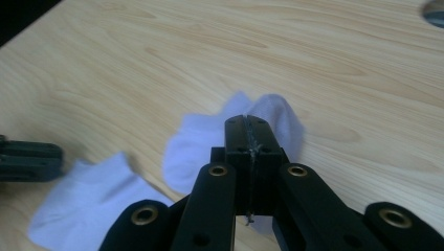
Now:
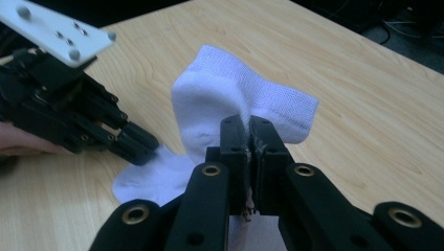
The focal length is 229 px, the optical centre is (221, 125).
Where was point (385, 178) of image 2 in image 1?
[328, 96]
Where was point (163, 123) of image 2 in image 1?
[76, 135]
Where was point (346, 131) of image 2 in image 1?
[274, 61]
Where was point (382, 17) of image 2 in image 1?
out of view
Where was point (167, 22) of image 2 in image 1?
[60, 21]
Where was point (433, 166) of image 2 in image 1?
[375, 62]
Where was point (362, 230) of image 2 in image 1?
on the gripper
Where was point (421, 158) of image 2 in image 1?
[361, 58]
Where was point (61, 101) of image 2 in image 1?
out of view
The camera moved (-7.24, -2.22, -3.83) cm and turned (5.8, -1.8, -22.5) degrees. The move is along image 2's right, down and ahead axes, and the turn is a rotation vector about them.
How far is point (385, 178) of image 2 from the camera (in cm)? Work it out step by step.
In image 1: (328, 96)
Lens distortion: small
Without the rotation = (328, 96) rotated by (-5.8, 1.8, 22.5) degrees = (335, 164)
Shift in x = 335 - 385 = -50 px
Pixels from centre = 335 - 221 = 114 px
Depth = (focal length * move right - pixels from centre * move ahead) / shift = (229 * (-7.24) - 114 * (-3.83)) / (-50) = (-1657.96 - (-436.62)) / (-50) = -1221.34 / (-50) = 24.4 cm
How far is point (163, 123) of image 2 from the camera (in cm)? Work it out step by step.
In image 1: (76, 135)
Lens distortion: small
Without the rotation = (76, 135) rotated by (-5.8, 1.8, 22.5) degrees = (89, 103)
Shift in x = 89 - 163 = -74 px
Pixels from centre = 89 - 221 = -132 px
Depth = (focal length * move right - pixels from centre * move ahead) / shift = (229 * (-7.24) - (-132) * (-3.83)) / (-74) = (-1657.96 - 505.56) / (-74) = -2163.52 / (-74) = 29.2 cm
